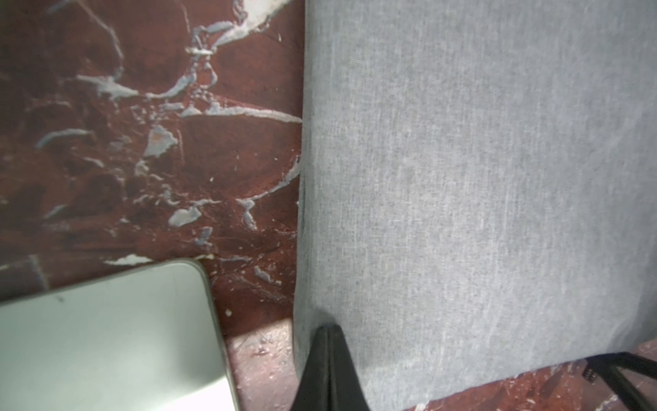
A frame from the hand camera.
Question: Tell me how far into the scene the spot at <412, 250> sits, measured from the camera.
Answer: I'd estimate 10.1 cm.

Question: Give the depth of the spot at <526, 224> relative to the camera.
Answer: Approximately 10.7 cm.

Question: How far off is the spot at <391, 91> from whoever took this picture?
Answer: I'd estimate 9.8 cm.

